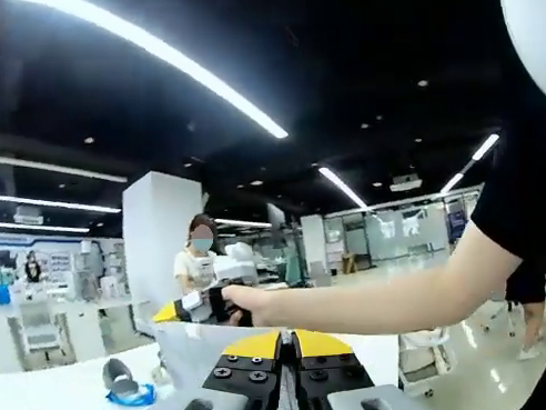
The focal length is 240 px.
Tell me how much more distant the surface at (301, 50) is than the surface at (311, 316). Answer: Approximately 1.65 m.
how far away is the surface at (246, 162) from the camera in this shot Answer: Approximately 3.86 m.
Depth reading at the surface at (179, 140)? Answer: Approximately 3.04 m.
